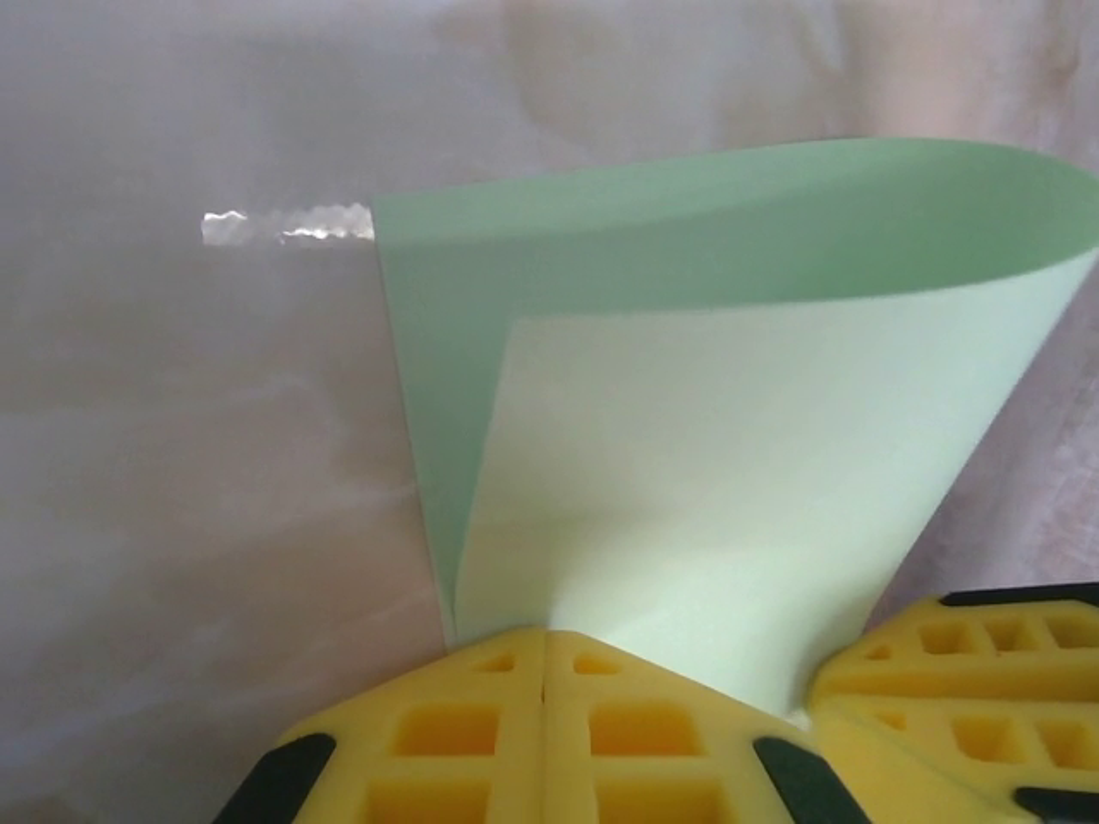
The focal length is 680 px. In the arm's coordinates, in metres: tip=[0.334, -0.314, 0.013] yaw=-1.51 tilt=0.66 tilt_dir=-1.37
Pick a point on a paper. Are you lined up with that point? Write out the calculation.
Paper: pixel (704, 381)
Spot straight below the gripper: (537, 657)
Offset right in the image: about 0.019 m
Offset up in the image: about 0.039 m
Image right, in the arm's axes = (cos(yaw), sin(yaw)) = (cos(-1.51), sin(-1.51)) = (0.061, -0.998)
Image up, in the arm's axes = (-sin(yaw), cos(yaw)) = (0.998, 0.061)
Move = offset right * image right + offset up * image up = 0.019 * (0.061, -0.998) + 0.039 * (0.998, 0.061) = (0.040, -0.017) m
New position = tip + move = (0.334, -0.314) + (0.040, -0.017) = (0.374, -0.331) m
Length of the move = sqrt(0.040^2 + (-0.017)^2) = 0.043 m
Lined up (within 0.02 m)? 0.043 >= 0.02, so no
